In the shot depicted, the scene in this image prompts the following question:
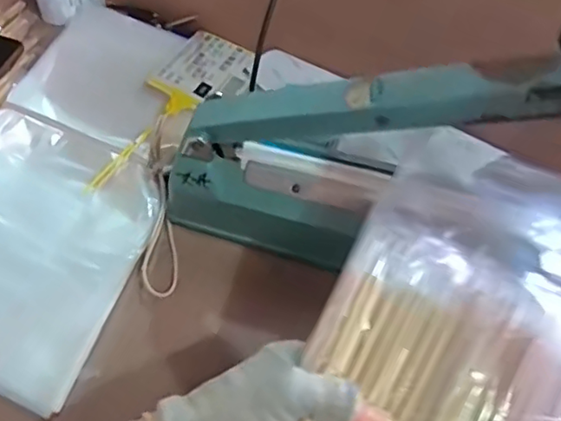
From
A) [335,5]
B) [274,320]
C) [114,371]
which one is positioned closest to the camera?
[114,371]

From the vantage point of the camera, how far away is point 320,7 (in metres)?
0.62

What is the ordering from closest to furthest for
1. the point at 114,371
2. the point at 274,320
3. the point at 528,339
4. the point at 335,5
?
1. the point at 528,339
2. the point at 114,371
3. the point at 274,320
4. the point at 335,5

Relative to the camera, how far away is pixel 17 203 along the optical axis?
497mm

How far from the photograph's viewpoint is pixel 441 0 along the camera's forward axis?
2.119 feet

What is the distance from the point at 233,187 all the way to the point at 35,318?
202 mm

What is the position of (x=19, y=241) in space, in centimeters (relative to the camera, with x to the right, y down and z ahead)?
(-23.0, 2.8, 48.9)

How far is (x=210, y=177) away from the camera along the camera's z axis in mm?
453

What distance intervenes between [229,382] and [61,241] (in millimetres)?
235

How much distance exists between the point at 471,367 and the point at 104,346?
0.26 metres

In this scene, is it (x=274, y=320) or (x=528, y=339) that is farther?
(x=274, y=320)

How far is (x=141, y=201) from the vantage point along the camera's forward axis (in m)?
0.50

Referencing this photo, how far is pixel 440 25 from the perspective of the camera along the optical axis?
65.4cm

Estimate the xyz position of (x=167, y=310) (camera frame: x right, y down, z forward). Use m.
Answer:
(-0.092, 0.080, 0.468)

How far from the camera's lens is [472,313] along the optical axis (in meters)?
0.35

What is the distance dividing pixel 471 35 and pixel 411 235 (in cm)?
36.5

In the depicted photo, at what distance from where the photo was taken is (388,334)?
35.4 cm

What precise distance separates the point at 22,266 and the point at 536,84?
402 mm

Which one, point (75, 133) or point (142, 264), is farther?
point (75, 133)

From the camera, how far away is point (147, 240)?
0.49m

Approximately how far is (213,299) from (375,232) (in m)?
0.17

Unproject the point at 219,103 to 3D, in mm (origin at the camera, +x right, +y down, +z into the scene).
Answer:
(-47, -81, 442)

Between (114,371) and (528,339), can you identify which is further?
(114,371)
